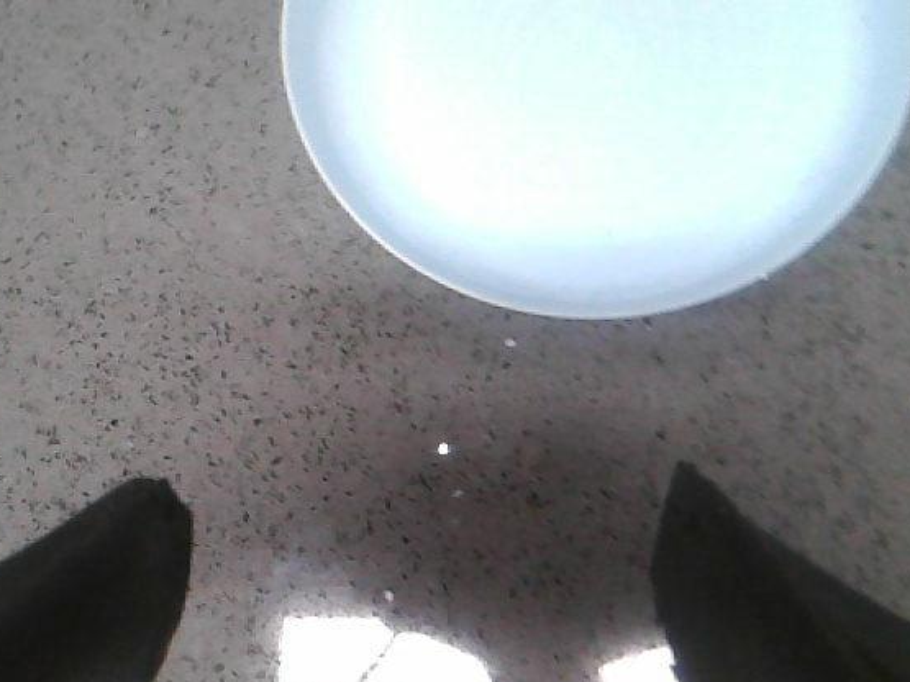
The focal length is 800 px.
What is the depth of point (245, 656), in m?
0.233
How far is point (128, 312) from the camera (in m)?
0.261
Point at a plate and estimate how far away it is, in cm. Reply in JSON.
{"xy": [561, 156], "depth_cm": 25.2}
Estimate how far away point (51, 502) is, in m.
0.251
